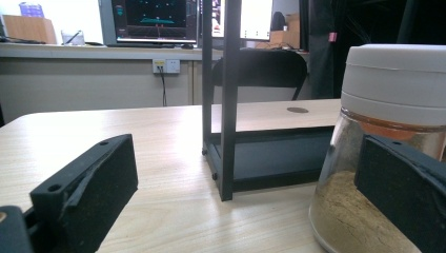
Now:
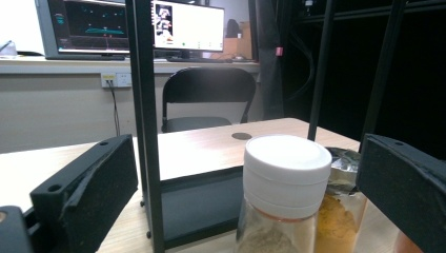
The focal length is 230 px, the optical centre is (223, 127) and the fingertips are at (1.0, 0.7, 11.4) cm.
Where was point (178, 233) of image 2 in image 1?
[246, 176]
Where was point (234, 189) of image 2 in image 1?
[299, 147]
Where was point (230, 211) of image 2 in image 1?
[299, 164]
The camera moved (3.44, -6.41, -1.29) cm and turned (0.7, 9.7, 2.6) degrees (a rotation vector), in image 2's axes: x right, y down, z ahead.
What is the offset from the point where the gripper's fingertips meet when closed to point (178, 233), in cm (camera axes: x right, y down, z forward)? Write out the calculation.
Same point in image 1: (246, 176)
Lens distortion: small
Without the rotation = (246, 176) rotated by (-0.7, -9.7, -2.6) degrees = (209, 179)
Disparity in y = 179 − 233 = -54 px
Pixels from centre = 179 − 127 = 52 px
Depth = (focal length × move down − pixels from centre × move ahead) / disparity = (230 × (-6.41) − 52 × (-1.29)) / (-54) = (-1474.3 − (-67.08)) / (-54) = -1407.22 / (-54) = 26.1 cm
Right of the camera = (x − centre x) × depth / focal length = (178 − 223) × 26.1 / 230 = -5.1 cm
Down from the camera = (y − centre y) × depth / focal length = (233 − 127) × 26.1 / 230 = 12.0 cm
Offset = (right, down, depth) − fingertips = (-5.1, 12.0, 26.1) − (1.0, 0.7, 11.4) = (-6.1, 11.3, 14.7) cm
Between the fingers? no
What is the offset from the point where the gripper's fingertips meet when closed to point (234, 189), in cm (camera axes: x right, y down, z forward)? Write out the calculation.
Same point in image 1: (299, 147)
Lens distortion: small
Without the rotation = (299, 147) rotated by (-0.7, -9.7, -2.6) degrees = (259, 147)
Disparity in y = 147 − 189 = -42 px
Pixels from centre = 147 − 127 = 20 px
Depth = (focal length × move down − pixels from centre × move ahead) / disparity = (230 × (-6.41) − 20 × (-1.29)) / (-42) = (-1474.3 − (-25.8)) / (-42) = -1448.5 / (-42) = 34.5 cm
Right of the camera = (x − centre x) × depth / focal length = (234 − 223) × 34.5 / 230 = 1.6 cm
Down from the camera = (y − centre y) × depth / focal length = (189 − 127) × 34.5 / 230 = 9.3 cm
Offset = (right, down, depth) − fingertips = (1.6, 9.3, 34.5) − (1.0, 0.7, 11.4) = (0.6, 8.6, 23.1) cm
Between the fingers? no
